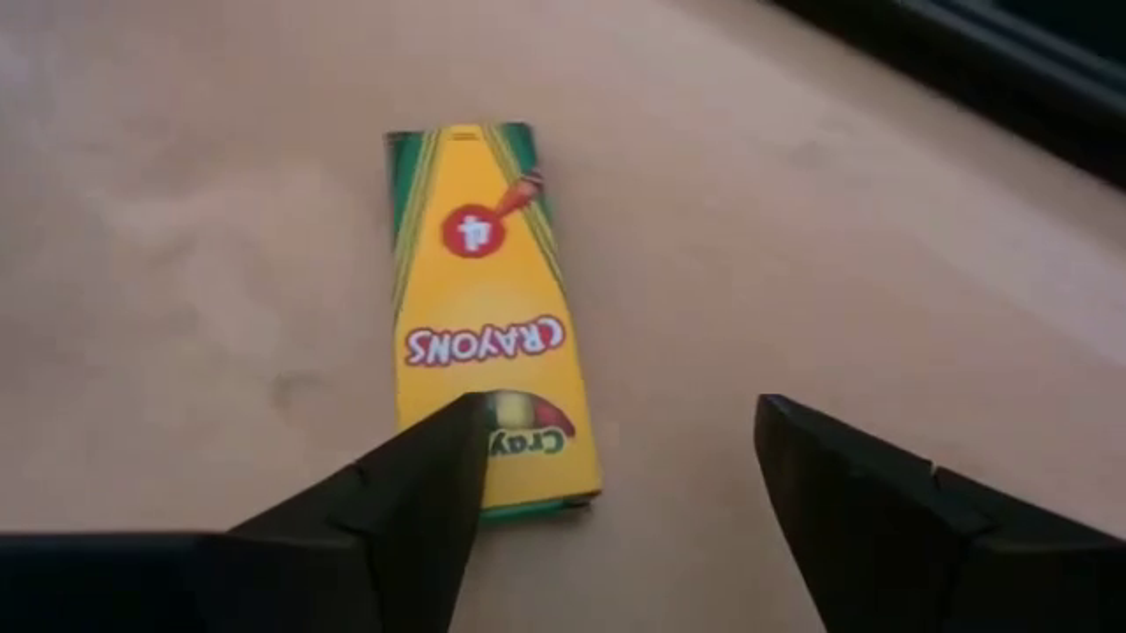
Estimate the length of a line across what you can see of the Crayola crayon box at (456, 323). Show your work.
Actual span: about 3.4 cm
Edge pixels: (394, 335), (565, 304)
Span in pixels = sqrt((565 - 394)^2 + (335 - 304)^2) = 174 px
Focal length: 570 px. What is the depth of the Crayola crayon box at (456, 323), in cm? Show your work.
Distance = focal length * actual span / span in pixels = 570 * 3.4 / 174 = 11.1 cm
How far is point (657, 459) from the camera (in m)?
0.112
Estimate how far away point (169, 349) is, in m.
0.110
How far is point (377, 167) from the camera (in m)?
0.134
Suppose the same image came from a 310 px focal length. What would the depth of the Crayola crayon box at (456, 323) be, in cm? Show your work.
Distance = focal length * actual span / span in pixels = 310 * 3.4 / 174 = 6.1 cm
